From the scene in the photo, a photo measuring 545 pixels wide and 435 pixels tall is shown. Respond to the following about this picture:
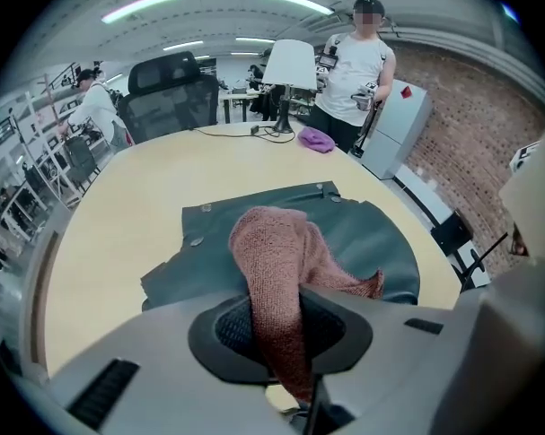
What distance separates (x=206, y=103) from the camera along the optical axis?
0.55 m

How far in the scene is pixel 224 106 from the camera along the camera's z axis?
7.290 ft

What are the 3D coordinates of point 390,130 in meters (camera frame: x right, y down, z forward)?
(1.725, -1.294, 1.406)

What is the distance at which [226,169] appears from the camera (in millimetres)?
327

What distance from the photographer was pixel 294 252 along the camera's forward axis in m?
0.09

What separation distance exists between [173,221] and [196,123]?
66.8 centimetres

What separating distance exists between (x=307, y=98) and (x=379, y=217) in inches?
181.79

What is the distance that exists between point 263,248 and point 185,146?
21.03 inches

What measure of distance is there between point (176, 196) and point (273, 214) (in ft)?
0.85

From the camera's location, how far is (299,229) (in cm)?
10.3

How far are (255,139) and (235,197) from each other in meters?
0.34

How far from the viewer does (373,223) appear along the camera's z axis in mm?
177

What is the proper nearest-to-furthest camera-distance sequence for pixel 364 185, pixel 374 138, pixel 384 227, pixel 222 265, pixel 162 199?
pixel 222 265 → pixel 384 227 → pixel 162 199 → pixel 364 185 → pixel 374 138

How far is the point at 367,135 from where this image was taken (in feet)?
7.26

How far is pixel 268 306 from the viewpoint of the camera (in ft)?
0.24

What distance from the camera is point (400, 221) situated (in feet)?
0.86

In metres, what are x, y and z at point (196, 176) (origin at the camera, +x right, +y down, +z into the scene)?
(-0.189, -0.102, 0.305)

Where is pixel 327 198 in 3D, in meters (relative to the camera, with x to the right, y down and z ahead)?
(0.102, -0.035, 0.241)

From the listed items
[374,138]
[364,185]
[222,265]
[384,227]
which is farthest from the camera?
[374,138]

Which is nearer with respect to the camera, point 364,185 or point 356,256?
point 356,256

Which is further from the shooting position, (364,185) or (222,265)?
(364,185)

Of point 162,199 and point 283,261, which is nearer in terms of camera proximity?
point 283,261

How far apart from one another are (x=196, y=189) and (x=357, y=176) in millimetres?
446
